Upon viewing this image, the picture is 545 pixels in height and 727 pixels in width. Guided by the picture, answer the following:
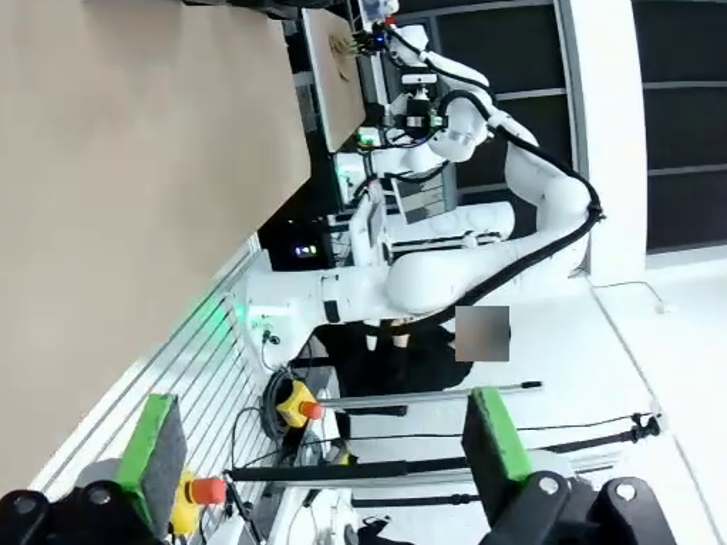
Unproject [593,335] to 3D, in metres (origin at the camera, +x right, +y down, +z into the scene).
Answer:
(1.902, 0.519, 3.951)

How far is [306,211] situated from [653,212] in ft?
13.05

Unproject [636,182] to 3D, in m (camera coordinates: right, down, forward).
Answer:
(2.560, -0.814, 4.312)

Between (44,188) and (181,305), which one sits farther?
(181,305)

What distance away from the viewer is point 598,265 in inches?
183.23

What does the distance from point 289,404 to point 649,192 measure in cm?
457.7

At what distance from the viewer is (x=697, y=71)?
12.687ft

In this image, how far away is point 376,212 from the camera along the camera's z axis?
2.78 meters

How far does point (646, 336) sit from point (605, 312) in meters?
0.51

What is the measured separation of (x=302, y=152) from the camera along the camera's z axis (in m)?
1.05

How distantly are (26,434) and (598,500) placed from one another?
12.84 inches

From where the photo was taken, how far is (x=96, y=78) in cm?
38.3

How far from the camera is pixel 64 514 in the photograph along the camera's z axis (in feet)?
0.28

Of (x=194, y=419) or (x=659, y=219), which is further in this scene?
(x=659, y=219)

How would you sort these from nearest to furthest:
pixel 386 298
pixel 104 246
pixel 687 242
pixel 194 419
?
pixel 104 246, pixel 194 419, pixel 386 298, pixel 687 242

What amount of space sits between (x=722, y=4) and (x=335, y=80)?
417.5 cm

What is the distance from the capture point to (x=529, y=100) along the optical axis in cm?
450.3

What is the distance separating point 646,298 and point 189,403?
14.638 ft

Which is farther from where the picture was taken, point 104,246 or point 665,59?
point 665,59

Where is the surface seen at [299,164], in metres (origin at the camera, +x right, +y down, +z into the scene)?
(-0.127, -0.217, 1.014)

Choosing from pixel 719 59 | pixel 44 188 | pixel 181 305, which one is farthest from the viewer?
pixel 719 59

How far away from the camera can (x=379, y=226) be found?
9.181 feet

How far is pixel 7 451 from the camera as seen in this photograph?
25.4cm
